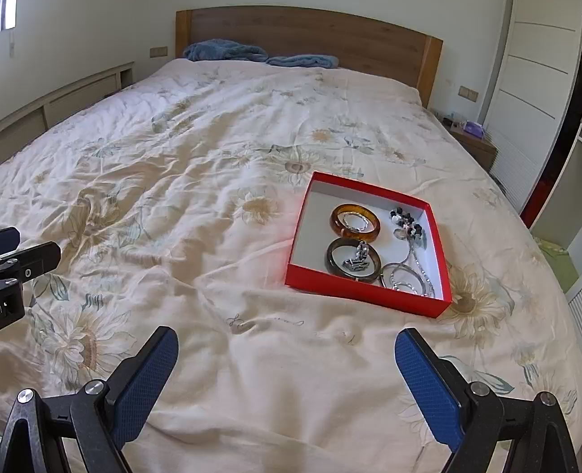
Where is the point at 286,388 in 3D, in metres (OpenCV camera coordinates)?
(-0.004, 0.134, 0.220)

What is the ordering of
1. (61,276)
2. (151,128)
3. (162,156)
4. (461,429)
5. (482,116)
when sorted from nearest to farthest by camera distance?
(461,429), (61,276), (162,156), (151,128), (482,116)

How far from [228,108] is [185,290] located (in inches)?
27.48

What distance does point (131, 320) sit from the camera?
239 mm

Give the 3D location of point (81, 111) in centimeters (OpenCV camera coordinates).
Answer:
(-94.0, -58.3, 89.7)

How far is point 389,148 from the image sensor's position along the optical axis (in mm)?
683

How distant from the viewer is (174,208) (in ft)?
1.354

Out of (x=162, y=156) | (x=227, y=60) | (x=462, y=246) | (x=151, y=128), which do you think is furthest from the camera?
(x=227, y=60)

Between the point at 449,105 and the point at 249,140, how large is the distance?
6.085 feet

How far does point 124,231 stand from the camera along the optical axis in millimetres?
360

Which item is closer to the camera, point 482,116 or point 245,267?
point 245,267

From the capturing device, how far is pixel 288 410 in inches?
8.04

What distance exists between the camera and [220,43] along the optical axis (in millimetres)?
1371

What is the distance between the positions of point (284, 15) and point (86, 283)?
1929 millimetres

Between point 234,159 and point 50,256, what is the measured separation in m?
0.442

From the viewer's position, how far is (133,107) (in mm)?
856

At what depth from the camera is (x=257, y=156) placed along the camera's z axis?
539 millimetres

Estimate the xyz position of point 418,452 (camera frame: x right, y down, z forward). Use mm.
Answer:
(113, 186, 168)

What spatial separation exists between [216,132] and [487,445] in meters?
0.696

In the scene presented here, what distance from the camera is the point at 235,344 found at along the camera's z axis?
25.7 cm

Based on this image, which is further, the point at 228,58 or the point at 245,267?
the point at 228,58

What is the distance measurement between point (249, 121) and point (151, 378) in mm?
730

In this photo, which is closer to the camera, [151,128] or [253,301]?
[253,301]
